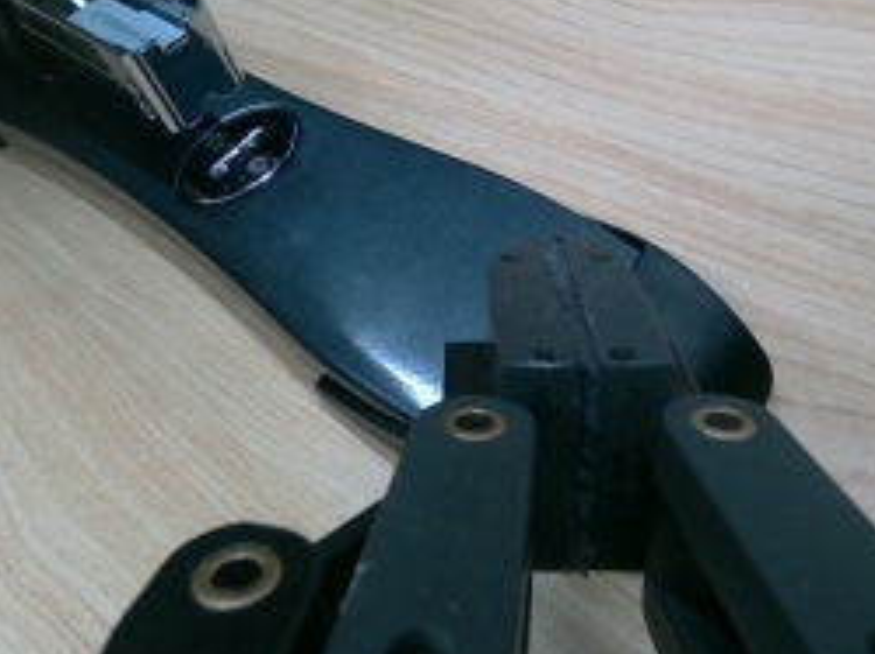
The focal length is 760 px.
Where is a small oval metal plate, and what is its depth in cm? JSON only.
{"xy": [236, 155], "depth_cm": 15.4}
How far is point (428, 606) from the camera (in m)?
0.05
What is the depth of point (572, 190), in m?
0.15
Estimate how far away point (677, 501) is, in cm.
6.3
